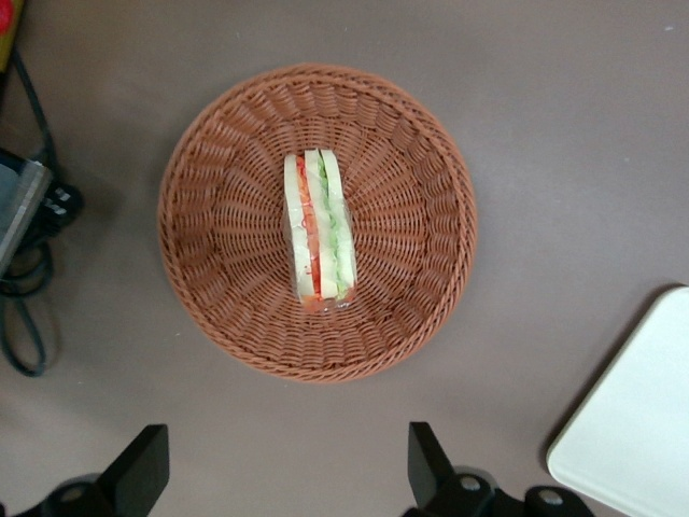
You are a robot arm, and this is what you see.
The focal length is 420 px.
Q: To centre the basket near x=214, y=225 in a zoomed-in view, which direction should the image itself be dragged, right or left?
a. right b. left
A: a.
Q: Turn this picture through a half turn: is the tray near x=646, y=419 then on the left or right of it?
a. left b. right
A: a.
